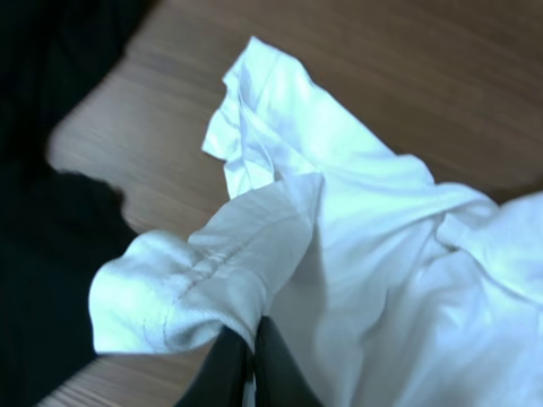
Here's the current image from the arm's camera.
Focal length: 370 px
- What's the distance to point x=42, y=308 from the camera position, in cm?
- 26.1 cm
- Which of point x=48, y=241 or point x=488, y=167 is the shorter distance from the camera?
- point x=48, y=241
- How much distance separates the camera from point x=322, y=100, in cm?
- 29.3 cm
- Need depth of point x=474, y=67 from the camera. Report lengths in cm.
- 33.8 cm
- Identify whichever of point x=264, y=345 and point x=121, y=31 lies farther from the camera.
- point x=121, y=31
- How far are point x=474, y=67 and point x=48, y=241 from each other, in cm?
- 38.6 cm
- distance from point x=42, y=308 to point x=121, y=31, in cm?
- 22.2 cm
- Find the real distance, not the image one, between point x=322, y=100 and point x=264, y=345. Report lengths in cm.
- 24.8 cm
